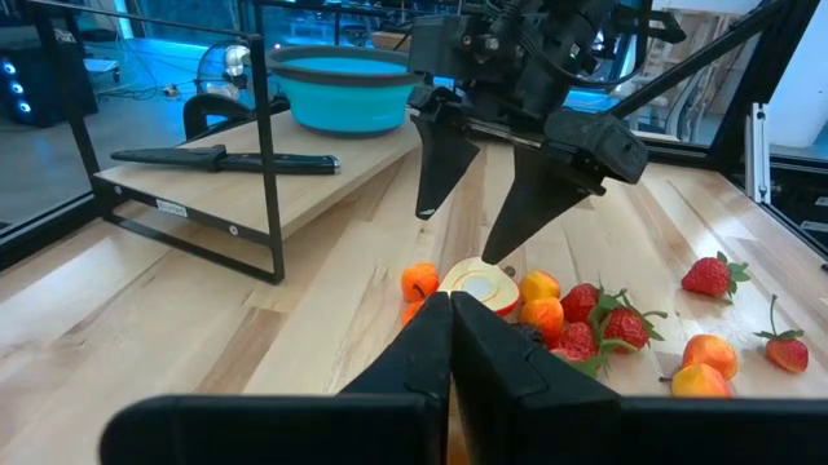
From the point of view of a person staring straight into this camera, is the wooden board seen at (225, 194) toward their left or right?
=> right
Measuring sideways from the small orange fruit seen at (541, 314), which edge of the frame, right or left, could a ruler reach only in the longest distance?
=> left
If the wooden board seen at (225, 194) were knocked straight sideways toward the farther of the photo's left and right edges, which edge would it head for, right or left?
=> right
